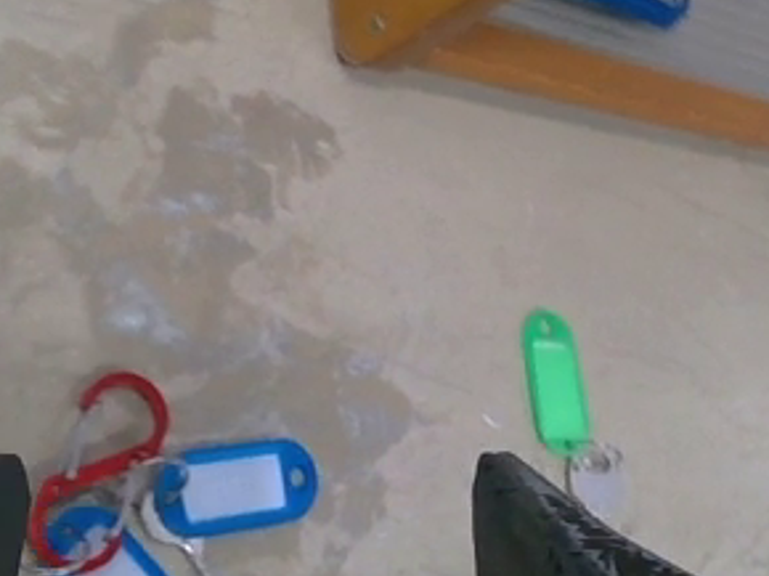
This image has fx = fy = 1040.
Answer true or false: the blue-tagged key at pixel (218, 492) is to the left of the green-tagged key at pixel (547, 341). true
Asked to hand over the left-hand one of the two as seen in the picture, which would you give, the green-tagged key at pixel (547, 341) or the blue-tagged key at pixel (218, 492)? the blue-tagged key
